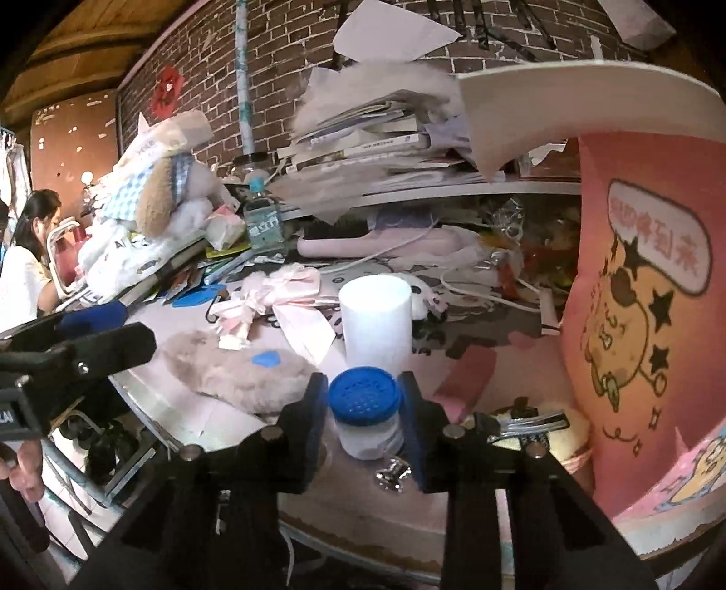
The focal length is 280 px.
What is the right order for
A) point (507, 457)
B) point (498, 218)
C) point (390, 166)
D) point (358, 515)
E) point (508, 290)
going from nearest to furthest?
1. point (507, 457)
2. point (358, 515)
3. point (508, 290)
4. point (498, 218)
5. point (390, 166)

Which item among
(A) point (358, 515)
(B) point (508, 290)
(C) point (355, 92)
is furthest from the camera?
(C) point (355, 92)

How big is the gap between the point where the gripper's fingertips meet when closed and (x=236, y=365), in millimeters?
68

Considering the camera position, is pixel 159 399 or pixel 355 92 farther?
pixel 355 92

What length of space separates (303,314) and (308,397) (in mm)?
109

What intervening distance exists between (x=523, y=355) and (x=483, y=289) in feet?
0.301

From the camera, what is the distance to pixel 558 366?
0.146m

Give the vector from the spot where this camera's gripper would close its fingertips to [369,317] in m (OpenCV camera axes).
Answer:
(0.002, -0.032, 0.012)

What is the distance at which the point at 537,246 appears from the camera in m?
0.274

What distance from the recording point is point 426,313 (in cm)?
18.8

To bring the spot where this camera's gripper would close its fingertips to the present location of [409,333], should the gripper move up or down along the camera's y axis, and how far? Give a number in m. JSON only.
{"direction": "up", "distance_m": 0.022}

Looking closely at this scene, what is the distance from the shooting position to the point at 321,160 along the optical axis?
0.406m

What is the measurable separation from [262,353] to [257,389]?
0.065 feet

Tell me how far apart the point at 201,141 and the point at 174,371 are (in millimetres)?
339

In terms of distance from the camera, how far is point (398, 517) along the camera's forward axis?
9.0cm

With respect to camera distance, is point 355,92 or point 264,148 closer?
point 355,92

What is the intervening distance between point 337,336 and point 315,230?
178 mm

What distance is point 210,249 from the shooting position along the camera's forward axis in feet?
1.241

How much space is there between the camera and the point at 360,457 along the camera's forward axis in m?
0.113

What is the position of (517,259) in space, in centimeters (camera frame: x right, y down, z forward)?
(16.7, -5.2, 26.4)

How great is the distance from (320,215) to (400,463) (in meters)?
0.304

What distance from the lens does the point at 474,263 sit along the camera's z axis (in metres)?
0.269

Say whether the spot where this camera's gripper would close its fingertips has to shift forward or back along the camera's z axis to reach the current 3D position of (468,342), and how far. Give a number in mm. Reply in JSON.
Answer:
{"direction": "forward", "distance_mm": 52}

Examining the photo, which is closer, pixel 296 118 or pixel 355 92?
pixel 355 92

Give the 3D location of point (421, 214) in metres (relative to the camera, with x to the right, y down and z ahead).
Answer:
(0.078, -0.123, 0.349)

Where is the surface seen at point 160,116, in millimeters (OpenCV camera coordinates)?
(-936, -886, 790)

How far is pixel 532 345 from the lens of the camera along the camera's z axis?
16.7cm
